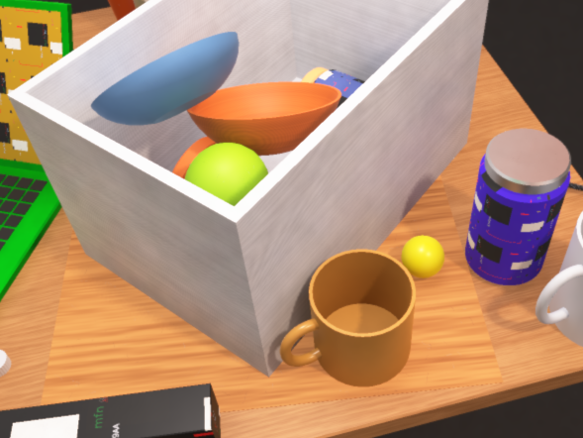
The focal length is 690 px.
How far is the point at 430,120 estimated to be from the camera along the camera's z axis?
0.691 meters

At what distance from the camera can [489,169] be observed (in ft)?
1.961

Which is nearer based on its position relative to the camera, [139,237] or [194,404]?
[194,404]

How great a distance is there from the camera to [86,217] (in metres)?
0.671

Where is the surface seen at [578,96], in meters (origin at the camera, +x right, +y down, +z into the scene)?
(0.798, -0.340, 1.904)

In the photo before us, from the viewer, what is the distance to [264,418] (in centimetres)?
61.2

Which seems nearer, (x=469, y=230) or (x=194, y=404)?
(x=194, y=404)

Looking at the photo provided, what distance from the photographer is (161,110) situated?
1.913 feet

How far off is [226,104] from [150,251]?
192 mm

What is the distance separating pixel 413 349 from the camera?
2.118ft

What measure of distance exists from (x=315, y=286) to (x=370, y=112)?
0.159 meters

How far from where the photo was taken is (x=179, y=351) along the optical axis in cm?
66.5

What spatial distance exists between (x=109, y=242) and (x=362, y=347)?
273mm

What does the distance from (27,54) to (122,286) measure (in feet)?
0.964

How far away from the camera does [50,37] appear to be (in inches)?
30.34

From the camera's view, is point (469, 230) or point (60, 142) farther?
point (469, 230)

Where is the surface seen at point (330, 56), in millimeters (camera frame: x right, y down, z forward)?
(48, -203, 861)
